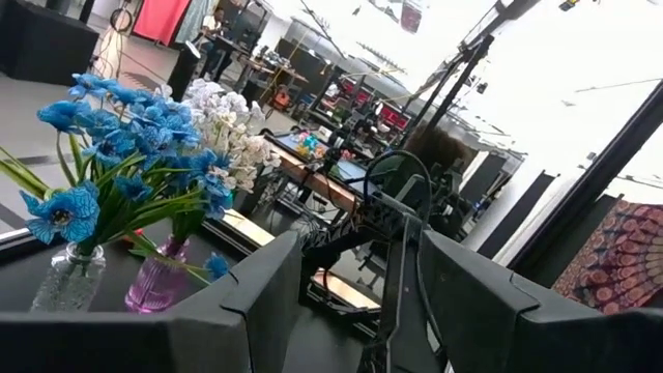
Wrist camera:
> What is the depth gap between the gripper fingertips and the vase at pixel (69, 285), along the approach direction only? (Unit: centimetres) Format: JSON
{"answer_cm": 20.9}
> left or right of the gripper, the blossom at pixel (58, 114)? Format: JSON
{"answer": "left"}
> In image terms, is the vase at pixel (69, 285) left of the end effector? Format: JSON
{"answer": true}
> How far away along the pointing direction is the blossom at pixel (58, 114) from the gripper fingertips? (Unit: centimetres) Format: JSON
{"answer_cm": 16.9}
